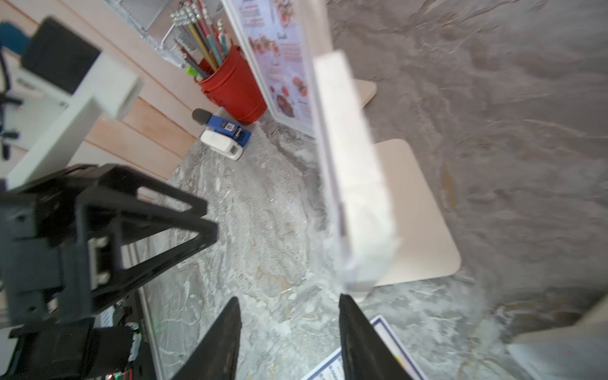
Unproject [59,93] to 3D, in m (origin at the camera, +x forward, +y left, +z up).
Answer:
(0.118, 0.130, 0.049)

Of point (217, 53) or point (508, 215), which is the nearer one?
point (508, 215)

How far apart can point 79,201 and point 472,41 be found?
411mm

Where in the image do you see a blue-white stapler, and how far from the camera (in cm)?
[227, 131], 42.0 cm

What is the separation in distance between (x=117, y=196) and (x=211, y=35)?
0.327m

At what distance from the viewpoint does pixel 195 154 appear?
0.527 m

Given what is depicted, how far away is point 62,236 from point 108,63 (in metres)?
0.094

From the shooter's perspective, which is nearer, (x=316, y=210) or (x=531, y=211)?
(x=531, y=211)

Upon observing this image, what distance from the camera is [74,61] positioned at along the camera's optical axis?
0.119m

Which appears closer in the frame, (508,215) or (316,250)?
(508,215)

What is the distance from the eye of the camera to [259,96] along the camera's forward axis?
0.407m

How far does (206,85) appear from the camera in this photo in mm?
373

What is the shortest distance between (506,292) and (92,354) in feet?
1.564

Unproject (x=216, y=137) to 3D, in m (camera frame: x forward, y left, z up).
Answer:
(0.428, 0.151, 0.094)

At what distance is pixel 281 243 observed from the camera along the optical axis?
0.302 metres

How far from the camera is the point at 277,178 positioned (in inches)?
13.93

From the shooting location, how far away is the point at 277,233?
313 mm

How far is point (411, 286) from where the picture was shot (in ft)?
0.678
